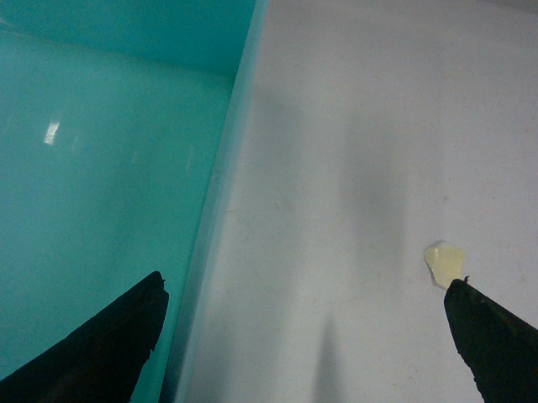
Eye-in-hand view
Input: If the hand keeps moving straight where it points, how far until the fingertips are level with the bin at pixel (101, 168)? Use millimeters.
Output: about 102mm
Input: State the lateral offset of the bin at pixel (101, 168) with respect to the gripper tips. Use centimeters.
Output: left by 11.1cm
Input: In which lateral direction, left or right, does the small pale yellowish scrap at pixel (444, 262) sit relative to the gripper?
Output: right
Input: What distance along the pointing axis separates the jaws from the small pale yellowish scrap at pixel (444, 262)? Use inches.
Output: about 3.0in
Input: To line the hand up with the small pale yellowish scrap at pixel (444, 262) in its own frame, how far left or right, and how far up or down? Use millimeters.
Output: right by 86mm, then down by 53mm
